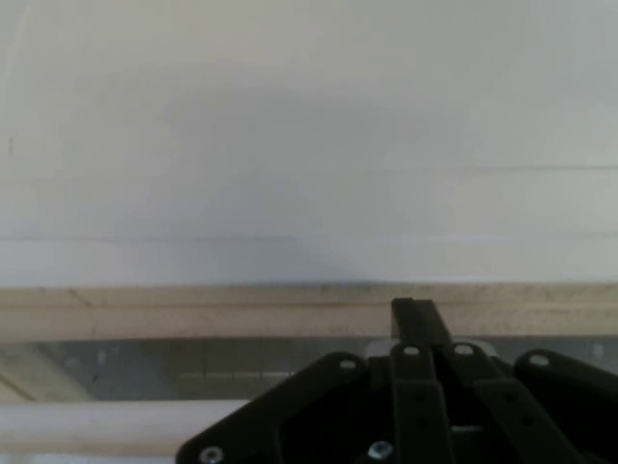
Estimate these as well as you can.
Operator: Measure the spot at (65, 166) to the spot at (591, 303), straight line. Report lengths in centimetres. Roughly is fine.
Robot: My estimate is 23 centimetres.
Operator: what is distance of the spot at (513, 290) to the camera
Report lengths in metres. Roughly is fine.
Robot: About 0.23 metres from the camera.
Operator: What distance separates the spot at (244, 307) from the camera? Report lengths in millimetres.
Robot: Approximately 242 millimetres.
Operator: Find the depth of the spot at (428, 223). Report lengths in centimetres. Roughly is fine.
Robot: Roughly 24 centimetres.
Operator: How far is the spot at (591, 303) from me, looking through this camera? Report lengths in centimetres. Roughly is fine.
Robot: Around 24 centimetres.
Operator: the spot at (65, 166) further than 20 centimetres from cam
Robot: yes
